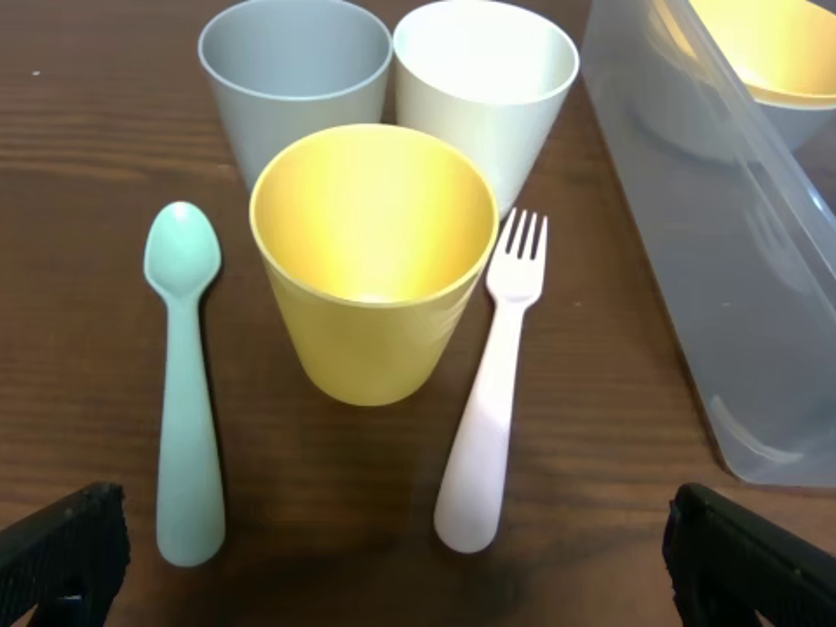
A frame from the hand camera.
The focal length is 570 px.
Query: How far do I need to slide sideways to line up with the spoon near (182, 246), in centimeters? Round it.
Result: left by 9 centimeters
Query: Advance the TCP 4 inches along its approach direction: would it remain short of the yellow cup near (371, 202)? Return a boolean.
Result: true
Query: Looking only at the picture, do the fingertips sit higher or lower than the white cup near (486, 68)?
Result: lower
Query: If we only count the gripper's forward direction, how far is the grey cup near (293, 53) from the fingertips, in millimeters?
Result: about 206 millimeters
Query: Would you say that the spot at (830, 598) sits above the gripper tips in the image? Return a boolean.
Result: false
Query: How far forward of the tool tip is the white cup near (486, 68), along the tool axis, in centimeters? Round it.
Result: about 21 centimeters
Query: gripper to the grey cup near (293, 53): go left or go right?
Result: left
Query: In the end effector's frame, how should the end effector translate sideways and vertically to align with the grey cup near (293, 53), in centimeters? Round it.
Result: left by 4 centimeters, then up by 7 centimeters
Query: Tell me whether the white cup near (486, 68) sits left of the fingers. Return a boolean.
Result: false
